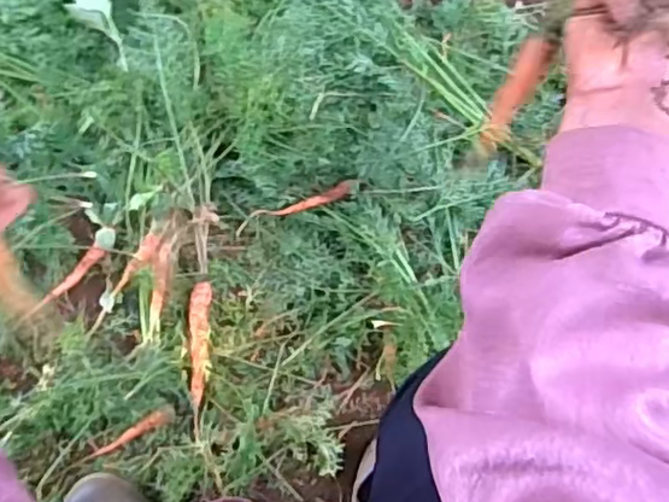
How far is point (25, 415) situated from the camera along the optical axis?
74.9 centimetres

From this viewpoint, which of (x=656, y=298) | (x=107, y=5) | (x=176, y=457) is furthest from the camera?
(x=107, y=5)

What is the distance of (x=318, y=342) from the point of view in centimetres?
77.8

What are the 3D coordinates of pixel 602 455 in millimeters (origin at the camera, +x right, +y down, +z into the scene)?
(109, 83, 296)

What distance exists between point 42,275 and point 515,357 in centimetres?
61.1

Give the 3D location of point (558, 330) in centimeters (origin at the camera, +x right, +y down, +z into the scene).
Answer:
(10.6, 3.7, 34.5)

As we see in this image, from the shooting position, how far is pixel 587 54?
0.38 m

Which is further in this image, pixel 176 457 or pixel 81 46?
pixel 81 46

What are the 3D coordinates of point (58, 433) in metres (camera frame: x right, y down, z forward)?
(-0.293, 0.194, 0.756)

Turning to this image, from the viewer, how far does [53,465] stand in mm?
752

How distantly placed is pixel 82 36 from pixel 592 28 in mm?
656

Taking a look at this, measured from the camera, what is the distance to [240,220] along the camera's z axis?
2.696ft

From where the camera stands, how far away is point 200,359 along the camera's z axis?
0.77 m

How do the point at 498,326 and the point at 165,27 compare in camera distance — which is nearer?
the point at 498,326

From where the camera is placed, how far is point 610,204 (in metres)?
0.36

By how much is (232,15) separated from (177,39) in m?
0.07

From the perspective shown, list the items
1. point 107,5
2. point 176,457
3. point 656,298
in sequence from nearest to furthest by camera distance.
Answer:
1. point 656,298
2. point 176,457
3. point 107,5

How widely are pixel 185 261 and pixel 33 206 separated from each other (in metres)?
0.18

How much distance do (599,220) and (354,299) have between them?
445 mm

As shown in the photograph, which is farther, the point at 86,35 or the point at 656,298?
the point at 86,35

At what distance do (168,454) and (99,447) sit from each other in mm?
77

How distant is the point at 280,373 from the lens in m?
0.78

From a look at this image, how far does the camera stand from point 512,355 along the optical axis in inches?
13.89
